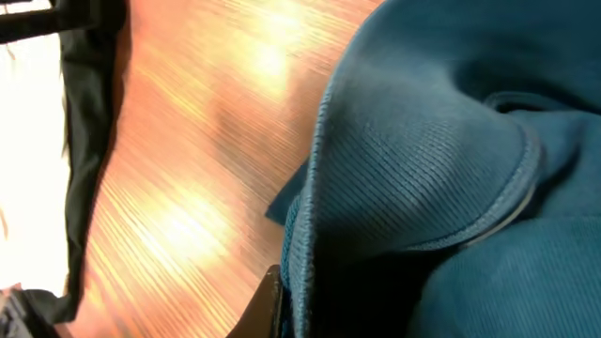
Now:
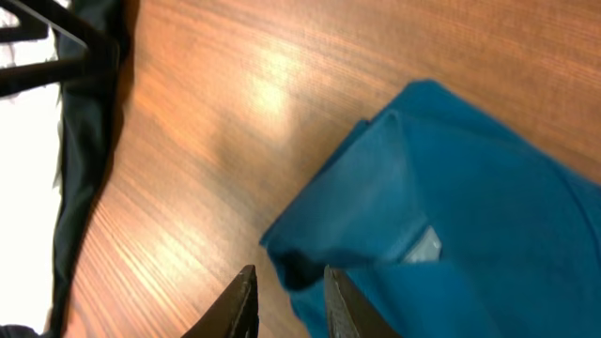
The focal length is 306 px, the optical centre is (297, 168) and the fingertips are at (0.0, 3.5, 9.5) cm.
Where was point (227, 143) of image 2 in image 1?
[226, 107]
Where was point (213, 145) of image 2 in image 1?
[212, 111]
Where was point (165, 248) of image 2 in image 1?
[170, 215]
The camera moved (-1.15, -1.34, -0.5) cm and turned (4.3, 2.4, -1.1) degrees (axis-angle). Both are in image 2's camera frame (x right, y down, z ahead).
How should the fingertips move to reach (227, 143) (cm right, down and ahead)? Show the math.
In image 1: (226, 107)
Lens distortion: small
Without the rotation = (226, 107) rotated by (-4.3, -2.4, 1.1) degrees = (214, 129)
Parallax in y = 129 - 143 = -14 px
Pixels from centre = 129 - 168 = -39 px
Depth = (focal length × move down - pixels from centre × move ahead) / parallax = (306 × (-1.34) - (-39) × (-0.5)) / (-14) = (-410.04 - 19.5) / (-14) = -429.54 / (-14) = 30.7 cm
Right of the camera = (x - centre x) × depth / focal length = (227 - 297) × 30.7 / 306 = -7.0 cm
Down from the camera = (y - centre y) × depth / focal length = (143 - 168) × 30.7 / 306 = -2.5 cm
Offset = (right, down, depth) - fingertips = (-7.0, -2.5, 30.7) - (0.0, 3.5, 9.5) = (-7.0, -6.0, 21.2) cm
Between the fingers? no
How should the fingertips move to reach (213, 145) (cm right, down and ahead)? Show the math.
In image 1: (212, 111)
Lens distortion: small
Without the rotation = (212, 111) rotated by (-4.3, -2.4, 1.1) degrees = (200, 132)
Parallax in x = 200 - 213 = -13 px
Pixels from centre = 200 - 297 = -97 px
Depth = (focal length × move right - pixels from centre × move ahead) / parallax = (306 × (-1.15) - (-97) × (-0.5)) / (-13) = (-351.9 - 48.5) / (-13) = -400.4 / (-13) = 30.8 cm
Right of the camera = (x - centre x) × depth / focal length = (213 - 297) × 30.8 / 306 = -8.5 cm
Down from the camera = (y - centre y) × depth / focal length = (145 - 168) × 30.8 / 306 = -2.3 cm
Offset = (right, down, depth) - fingertips = (-8.5, -2.3, 30.8) - (0.0, 3.5, 9.5) = (-8.5, -5.8, 21.3) cm
Between the fingers? no
